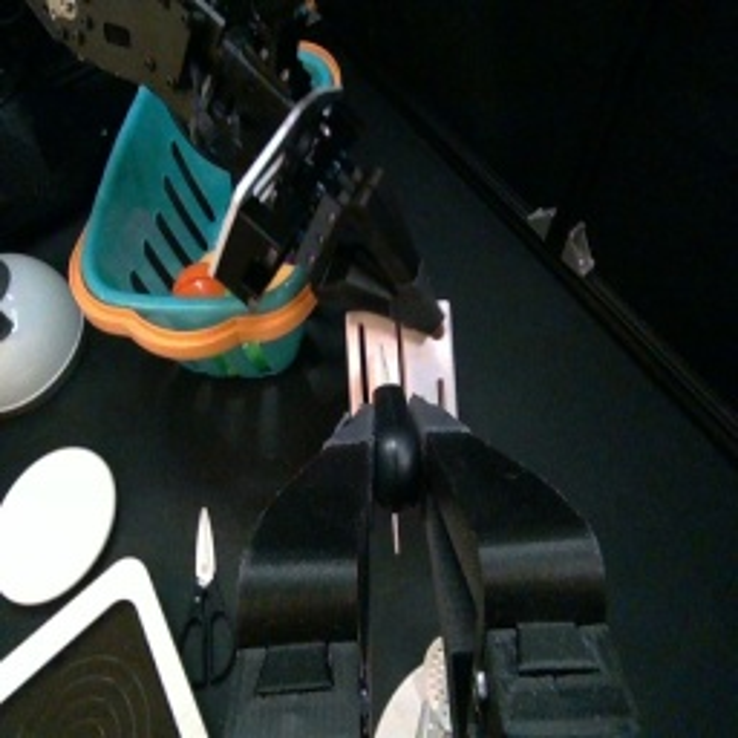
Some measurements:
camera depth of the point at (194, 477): 40.9 centimetres
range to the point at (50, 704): 32.1 centimetres
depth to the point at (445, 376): 28.4 centimetres
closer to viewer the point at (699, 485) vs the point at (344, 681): the point at (344, 681)
